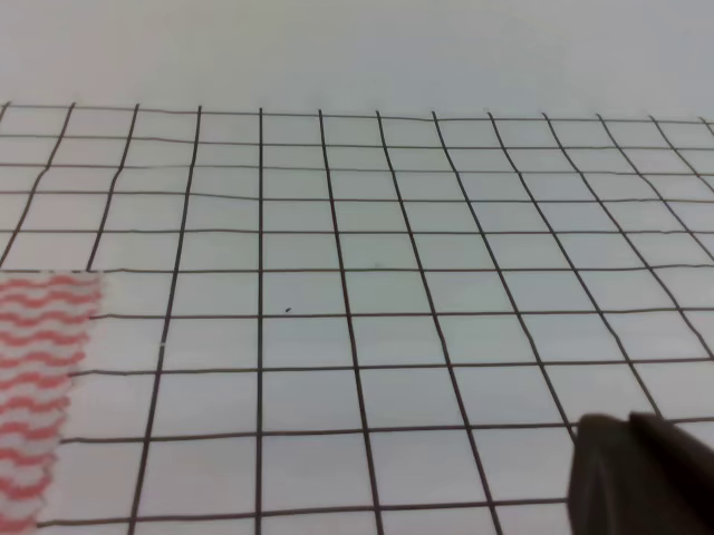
**Ranking the surface at 337,124 and the surface at 218,247 by distance from the camera, which comes out farther?**
The surface at 337,124.

**Distance of the surface at 51,57 from the lens (mm)?**
Roughly 529 mm.

**The surface at 135,485 is it farther from camera than the surface at 23,202? (yes/no)**
No.

**Does the surface at 177,392 lie farther from the camera than the surface at 474,271? (yes/no)**
No.

**Length of the straight line joining the surface at 135,485 and the surface at 177,392 (mm)?**
Roughly 57 mm.

